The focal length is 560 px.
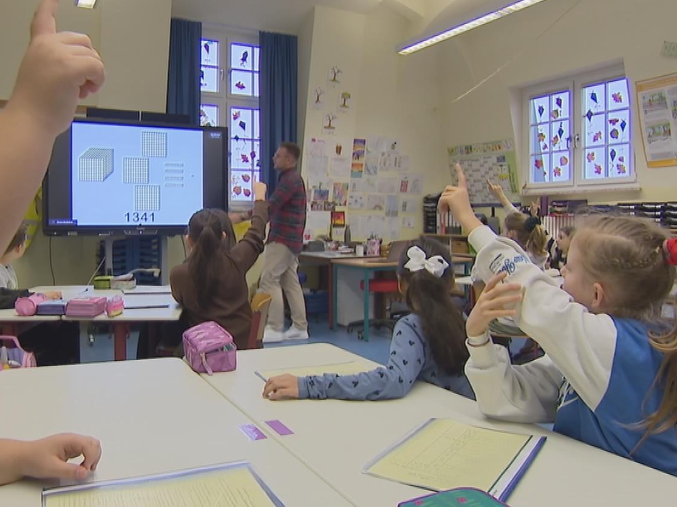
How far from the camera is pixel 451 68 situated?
6962 mm

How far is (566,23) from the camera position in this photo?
5632 millimetres

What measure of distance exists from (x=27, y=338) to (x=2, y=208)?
315 cm

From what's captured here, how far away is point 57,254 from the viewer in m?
4.89

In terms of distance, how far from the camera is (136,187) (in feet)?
14.8

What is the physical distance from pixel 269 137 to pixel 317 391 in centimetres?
509

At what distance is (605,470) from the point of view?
105 centimetres

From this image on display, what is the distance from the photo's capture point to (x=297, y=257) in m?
5.19

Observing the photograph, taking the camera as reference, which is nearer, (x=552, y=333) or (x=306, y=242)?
(x=552, y=333)

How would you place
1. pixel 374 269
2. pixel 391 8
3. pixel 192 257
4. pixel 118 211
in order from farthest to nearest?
pixel 391 8
pixel 374 269
pixel 118 211
pixel 192 257

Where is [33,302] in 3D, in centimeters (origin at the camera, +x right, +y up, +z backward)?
(-142, -23, -255)

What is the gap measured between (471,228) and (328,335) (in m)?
4.16

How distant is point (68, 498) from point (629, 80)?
5.68m

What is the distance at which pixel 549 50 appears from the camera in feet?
19.1

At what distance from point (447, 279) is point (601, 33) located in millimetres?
4782

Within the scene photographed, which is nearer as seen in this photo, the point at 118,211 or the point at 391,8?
the point at 118,211

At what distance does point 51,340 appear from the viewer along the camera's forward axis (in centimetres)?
319

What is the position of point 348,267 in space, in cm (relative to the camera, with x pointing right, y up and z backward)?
(10, -14, -570)

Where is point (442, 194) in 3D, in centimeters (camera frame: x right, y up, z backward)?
(25, 15, -139)

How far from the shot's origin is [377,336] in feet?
17.7

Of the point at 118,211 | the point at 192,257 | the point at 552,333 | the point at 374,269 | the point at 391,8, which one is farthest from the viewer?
the point at 391,8

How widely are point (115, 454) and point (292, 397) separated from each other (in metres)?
0.47

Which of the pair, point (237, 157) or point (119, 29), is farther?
point (237, 157)
